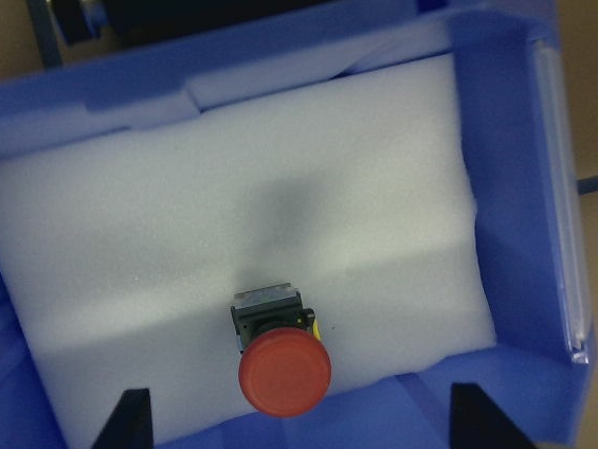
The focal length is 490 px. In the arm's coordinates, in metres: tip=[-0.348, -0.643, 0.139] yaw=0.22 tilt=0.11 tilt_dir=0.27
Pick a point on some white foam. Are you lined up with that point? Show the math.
White foam: at (328, 187)
Where the gripper would land: (281, 354)
Gap right in the image ≈ 0.038 m
Gap up in the image ≈ 0.062 m
Image right, in the arm's axes = (cos(yaw), sin(yaw)) = (cos(0.22), sin(0.22)) = (0.976, 0.218)
Image up, in the arm's axes = (-sin(yaw), cos(yaw)) = (-0.218, 0.976)
Move = gap right * image right + gap up * image up = 0.038 * (0.976, 0.218) + 0.062 * (-0.218, 0.976) = (0.024, 0.069) m
Target = tip + move = (-0.348, -0.643) + (0.024, 0.069) = (-0.324, -0.574) m
Length of the move = sqrt(0.024^2 + 0.069^2) = 0.073 m
Lined up (within 0.02 m)? 0.073 >= 0.02, so no
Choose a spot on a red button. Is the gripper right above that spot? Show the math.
Red button: at (284, 372)
Where the gripper would land: (281, 354)
Gap right in the image ≈ 0.001 m
Gap up in the image ≈ -0.007 m
Image right, in the arm's axes = (cos(yaw), sin(yaw)) = (cos(0.22), sin(0.22)) = (0.976, 0.218)
Image up, in the arm's axes = (-sin(yaw), cos(yaw)) = (-0.218, 0.976)
Move = gap right * image right + gap up * image up = 0.001 * (0.976, 0.218) + (-0.007) * (-0.218, 0.976) = (0.003, -0.007) m
Target = tip + move = (-0.348, -0.643) + (0.003, -0.007) = (-0.345, -0.650) m
Length of the move = sqrt(0.003^2 + (-0.007)^2) = 0.008 m
Lined up (within 0.02 m)? 0.008 < 0.02, so yes
